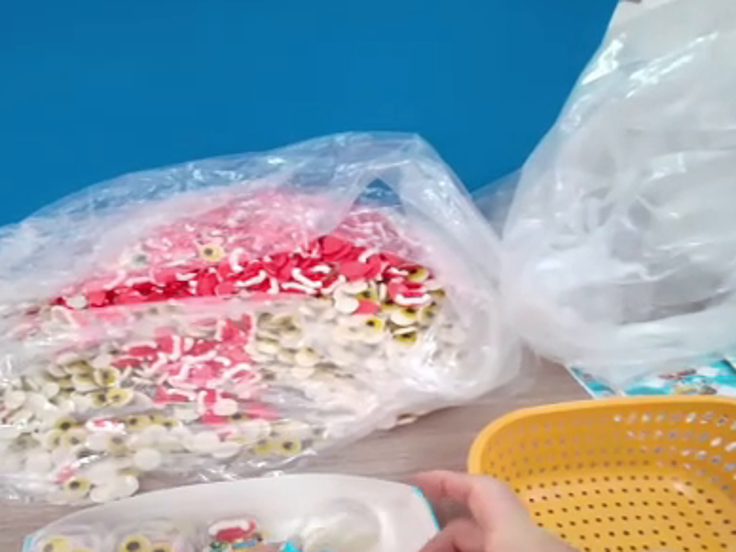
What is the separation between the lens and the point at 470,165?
1.736 feet

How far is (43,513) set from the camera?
15.03 inches

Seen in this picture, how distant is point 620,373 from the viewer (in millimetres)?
511

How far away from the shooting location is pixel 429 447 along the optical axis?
17.86 inches

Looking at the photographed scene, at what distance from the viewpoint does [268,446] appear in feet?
1.416

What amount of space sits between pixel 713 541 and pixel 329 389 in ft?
1.006

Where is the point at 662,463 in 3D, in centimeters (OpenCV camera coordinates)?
(21.8, 18.7, 44.1)

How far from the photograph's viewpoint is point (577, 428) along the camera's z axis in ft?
1.370

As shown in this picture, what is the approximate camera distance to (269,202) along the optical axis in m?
0.517

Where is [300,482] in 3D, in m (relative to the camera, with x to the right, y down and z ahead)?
(-0.047, 0.195, 0.394)

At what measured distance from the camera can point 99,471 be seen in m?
0.398

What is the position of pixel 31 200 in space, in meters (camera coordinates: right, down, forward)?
(-0.276, -0.082, 0.479)

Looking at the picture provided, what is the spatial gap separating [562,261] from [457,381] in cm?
13.2

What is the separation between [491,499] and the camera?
0.803 ft
